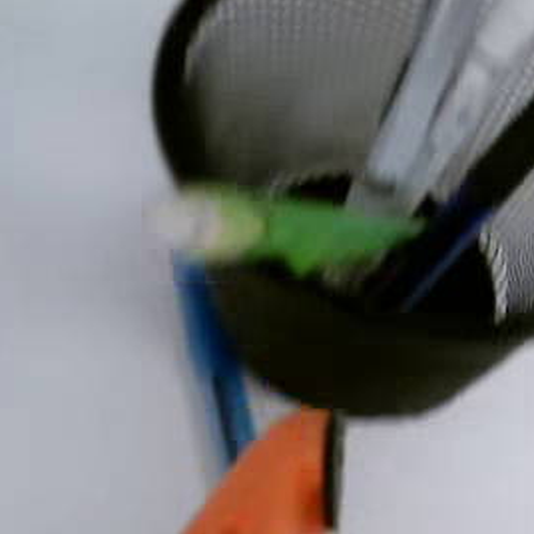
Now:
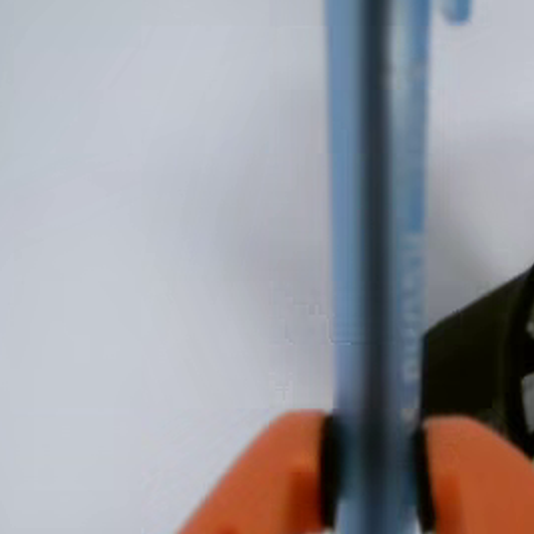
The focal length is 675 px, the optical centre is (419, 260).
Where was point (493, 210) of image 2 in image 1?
hidden
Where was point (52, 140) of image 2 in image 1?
out of view
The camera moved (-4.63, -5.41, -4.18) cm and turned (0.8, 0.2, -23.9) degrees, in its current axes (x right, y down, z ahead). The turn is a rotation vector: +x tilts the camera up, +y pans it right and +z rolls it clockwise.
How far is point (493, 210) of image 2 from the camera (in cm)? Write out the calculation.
In image 1: hidden, so can't triangulate
Depth by eye: about 27.8 cm
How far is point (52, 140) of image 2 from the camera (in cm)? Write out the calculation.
In image 1: out of view, so can't triangulate
Depth by eye: about 22.5 cm
